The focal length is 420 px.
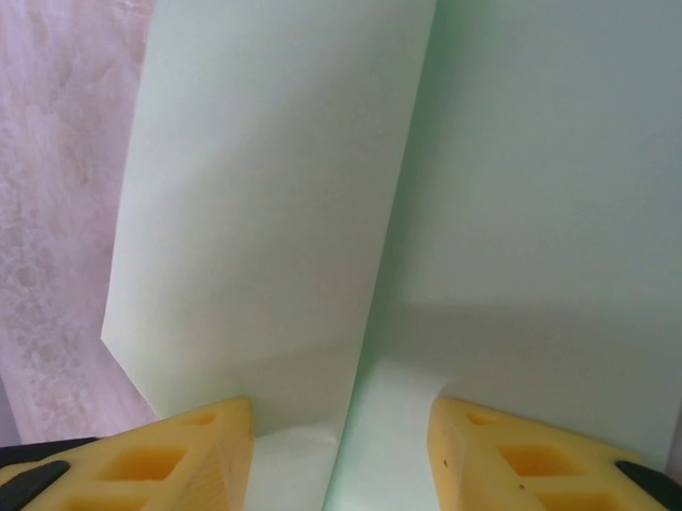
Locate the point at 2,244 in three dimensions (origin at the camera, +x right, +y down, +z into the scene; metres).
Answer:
(-0.276, -0.013, 0.337)

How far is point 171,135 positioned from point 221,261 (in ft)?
0.11

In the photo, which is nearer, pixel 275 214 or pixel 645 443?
pixel 645 443

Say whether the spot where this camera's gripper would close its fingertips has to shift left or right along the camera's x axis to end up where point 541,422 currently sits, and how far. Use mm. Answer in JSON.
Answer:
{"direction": "right", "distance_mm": 36}

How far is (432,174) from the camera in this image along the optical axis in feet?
0.26

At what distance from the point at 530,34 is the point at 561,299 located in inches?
1.68

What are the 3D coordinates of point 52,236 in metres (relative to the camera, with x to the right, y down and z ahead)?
(-0.172, -0.014, 0.247)

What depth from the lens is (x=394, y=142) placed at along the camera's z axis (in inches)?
3.22

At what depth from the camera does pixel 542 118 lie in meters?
0.07

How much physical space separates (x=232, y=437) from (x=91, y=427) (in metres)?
0.27

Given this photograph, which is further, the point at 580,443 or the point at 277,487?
the point at 277,487

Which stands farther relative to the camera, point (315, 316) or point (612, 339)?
point (315, 316)

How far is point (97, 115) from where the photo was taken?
17.0 centimetres

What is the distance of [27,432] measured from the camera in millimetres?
468

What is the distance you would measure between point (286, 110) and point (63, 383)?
32.1cm

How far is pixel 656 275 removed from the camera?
61 mm

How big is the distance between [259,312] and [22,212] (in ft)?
0.87

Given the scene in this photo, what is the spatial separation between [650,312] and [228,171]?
0.09 m

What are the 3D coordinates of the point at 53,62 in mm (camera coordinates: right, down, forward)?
(-130, -89, 187)

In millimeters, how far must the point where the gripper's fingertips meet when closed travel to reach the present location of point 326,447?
17

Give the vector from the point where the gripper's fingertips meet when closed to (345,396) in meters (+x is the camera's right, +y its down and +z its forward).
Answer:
(0.000, -0.002, 0.009)

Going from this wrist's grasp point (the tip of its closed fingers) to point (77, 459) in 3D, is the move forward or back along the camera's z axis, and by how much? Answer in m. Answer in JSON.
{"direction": "back", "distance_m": 0.028}

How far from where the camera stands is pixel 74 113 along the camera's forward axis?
0.18 meters

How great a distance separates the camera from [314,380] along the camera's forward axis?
0.10m

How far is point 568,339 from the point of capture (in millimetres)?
71
